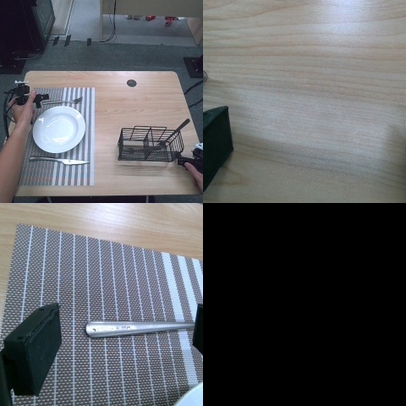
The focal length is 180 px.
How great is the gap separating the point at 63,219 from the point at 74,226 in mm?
13

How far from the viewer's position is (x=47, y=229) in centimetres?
17.5

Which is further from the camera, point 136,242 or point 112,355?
point 136,242

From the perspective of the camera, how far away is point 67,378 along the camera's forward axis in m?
0.133

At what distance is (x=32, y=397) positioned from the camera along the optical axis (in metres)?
0.123

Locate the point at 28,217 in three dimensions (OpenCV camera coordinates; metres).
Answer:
(-0.068, -0.081, 0.173)

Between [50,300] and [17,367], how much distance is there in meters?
0.088

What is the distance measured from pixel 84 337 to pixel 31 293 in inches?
2.17

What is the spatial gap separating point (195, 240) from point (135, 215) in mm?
92

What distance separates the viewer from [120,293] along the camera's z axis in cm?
17.3

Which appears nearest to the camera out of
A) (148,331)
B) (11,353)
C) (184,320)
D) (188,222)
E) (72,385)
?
(11,353)

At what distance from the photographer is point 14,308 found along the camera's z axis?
0.140 metres

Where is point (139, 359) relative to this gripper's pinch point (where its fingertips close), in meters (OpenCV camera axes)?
(0.016, 0.041, 0.043)

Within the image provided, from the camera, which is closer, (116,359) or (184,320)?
(116,359)

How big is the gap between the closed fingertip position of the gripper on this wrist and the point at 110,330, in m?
0.044

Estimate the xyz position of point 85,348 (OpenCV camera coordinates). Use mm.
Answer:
(-12, 35, 145)

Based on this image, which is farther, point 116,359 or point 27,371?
point 116,359

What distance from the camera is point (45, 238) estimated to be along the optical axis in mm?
170

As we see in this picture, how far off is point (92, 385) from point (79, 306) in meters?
0.063

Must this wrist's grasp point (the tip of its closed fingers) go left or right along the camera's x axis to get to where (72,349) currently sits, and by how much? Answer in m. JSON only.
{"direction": "left", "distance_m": 0.039}

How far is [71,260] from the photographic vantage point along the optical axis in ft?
0.557

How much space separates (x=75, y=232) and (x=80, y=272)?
0.047m

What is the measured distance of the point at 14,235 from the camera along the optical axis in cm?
16.2

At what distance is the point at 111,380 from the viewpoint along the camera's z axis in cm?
14.1

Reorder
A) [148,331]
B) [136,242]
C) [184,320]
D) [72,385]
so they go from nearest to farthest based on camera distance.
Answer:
[72,385], [148,331], [184,320], [136,242]

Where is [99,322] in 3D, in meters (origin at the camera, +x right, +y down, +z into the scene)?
(-0.002, 0.015, 0.153)

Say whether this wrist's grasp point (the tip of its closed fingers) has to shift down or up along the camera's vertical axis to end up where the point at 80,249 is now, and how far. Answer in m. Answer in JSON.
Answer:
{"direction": "up", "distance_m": 0.059}
